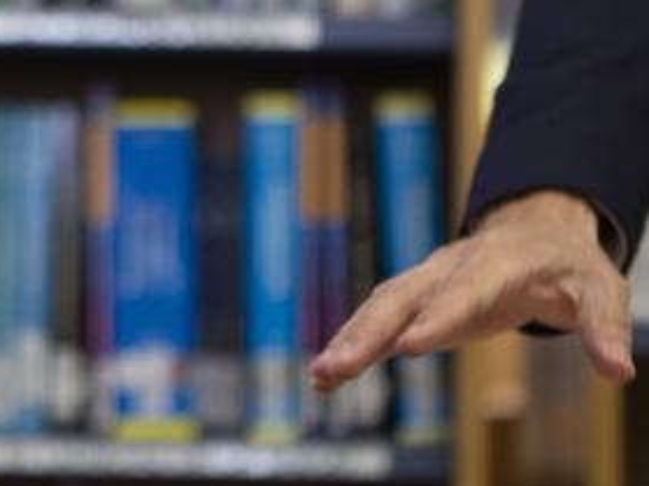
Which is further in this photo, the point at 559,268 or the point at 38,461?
the point at 38,461

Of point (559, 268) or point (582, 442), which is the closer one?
point (559, 268)

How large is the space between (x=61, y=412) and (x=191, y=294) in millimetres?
173

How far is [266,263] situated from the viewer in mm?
2115

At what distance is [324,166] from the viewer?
2139 mm

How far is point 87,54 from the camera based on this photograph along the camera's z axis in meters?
2.30

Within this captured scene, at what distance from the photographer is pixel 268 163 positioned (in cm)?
213

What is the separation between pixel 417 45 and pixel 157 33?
254 millimetres

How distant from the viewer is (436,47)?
2118 mm

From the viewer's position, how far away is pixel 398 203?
2.15 metres

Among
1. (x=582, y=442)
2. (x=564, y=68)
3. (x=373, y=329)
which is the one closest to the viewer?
(x=373, y=329)

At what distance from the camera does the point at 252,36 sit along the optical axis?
6.72 feet

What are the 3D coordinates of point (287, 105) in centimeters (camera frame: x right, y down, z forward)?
(-4, -13, 214)

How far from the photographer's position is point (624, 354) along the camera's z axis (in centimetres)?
94

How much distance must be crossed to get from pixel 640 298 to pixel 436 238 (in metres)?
0.24

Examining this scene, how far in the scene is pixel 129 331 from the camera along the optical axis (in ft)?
6.88

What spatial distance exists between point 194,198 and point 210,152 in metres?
0.12

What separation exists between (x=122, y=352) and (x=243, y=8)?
1.14ft

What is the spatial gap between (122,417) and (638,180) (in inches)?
40.6

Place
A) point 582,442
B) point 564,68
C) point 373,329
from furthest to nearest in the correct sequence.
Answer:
point 582,442, point 564,68, point 373,329

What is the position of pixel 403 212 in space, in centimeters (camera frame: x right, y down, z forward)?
(8, -3, 215)

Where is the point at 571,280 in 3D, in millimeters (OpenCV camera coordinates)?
(110, 17, 981)

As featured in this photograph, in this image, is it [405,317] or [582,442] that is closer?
[405,317]
